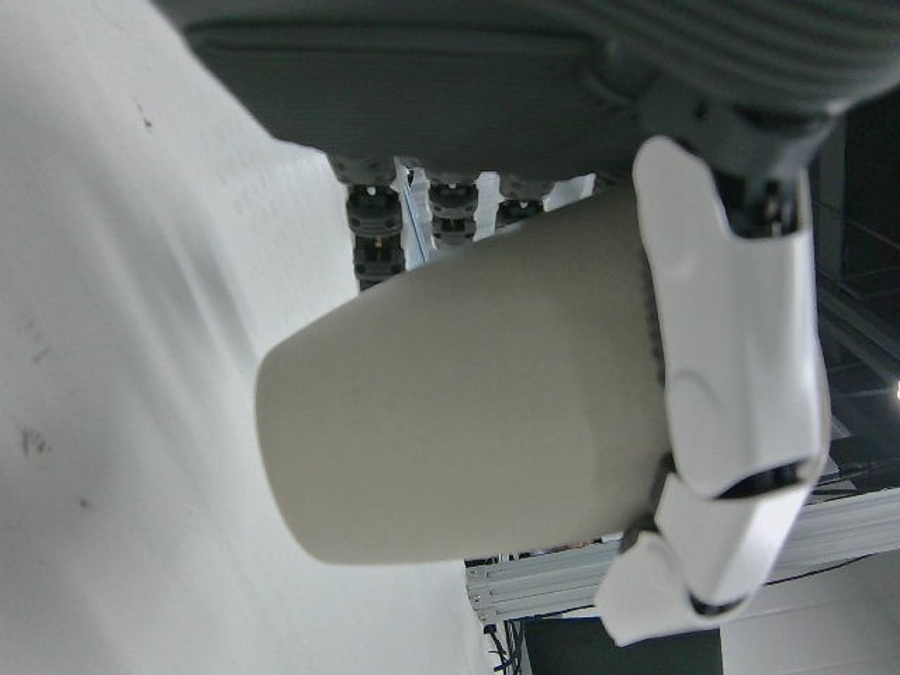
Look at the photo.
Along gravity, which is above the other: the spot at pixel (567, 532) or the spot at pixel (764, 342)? The spot at pixel (764, 342)
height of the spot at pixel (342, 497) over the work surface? 83 mm
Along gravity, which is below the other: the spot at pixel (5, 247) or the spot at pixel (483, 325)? The spot at pixel (5, 247)
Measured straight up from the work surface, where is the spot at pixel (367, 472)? 90 mm
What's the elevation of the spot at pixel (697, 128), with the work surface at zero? 144 mm
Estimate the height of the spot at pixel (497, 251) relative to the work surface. 120 mm
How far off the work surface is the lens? 121 mm
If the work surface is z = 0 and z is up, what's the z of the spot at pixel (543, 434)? 121 mm
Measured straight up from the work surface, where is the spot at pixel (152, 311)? 0 mm
